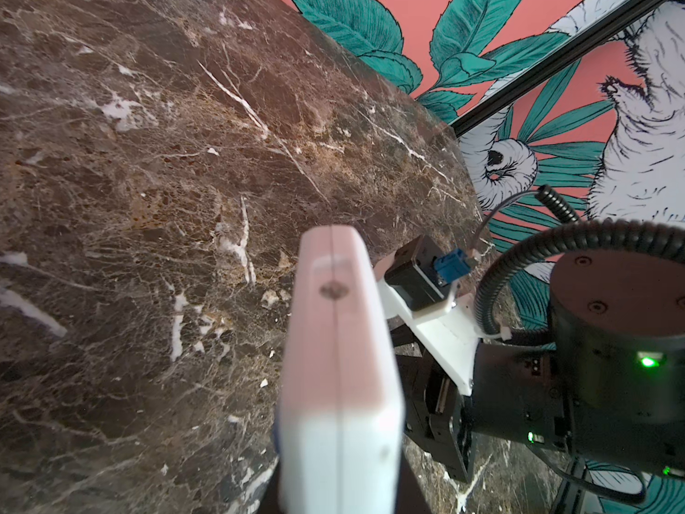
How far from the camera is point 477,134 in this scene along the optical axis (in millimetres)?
817

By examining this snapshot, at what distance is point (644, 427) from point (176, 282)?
27.0 centimetres

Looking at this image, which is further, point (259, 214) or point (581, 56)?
point (581, 56)

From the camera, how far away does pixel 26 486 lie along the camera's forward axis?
13.4 cm

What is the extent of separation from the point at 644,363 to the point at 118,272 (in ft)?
0.84

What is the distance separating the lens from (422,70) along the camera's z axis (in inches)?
25.36

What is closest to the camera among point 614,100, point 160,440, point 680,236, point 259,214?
point 680,236

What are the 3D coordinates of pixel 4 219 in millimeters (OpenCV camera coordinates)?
(-169, -18, 155)

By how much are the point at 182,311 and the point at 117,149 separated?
109mm

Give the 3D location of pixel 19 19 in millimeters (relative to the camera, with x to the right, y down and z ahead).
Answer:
(-198, -136, 187)

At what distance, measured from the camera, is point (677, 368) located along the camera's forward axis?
11.9 centimetres

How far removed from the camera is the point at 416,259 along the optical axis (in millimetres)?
178

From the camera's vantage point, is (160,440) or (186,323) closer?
(160,440)

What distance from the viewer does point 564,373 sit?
159 millimetres

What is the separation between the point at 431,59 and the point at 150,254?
640 mm

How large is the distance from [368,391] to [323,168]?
32.7 cm

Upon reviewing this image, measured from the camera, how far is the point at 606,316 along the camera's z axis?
4.99 inches

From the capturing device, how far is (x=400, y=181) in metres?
0.48

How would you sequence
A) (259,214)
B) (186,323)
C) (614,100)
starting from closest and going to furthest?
(186,323) < (259,214) < (614,100)

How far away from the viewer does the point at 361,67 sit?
0.52 metres

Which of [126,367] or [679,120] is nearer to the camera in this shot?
[126,367]

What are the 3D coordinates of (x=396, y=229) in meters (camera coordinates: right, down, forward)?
(0.072, -0.035, 0.422)

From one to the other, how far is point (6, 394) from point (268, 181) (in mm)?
211
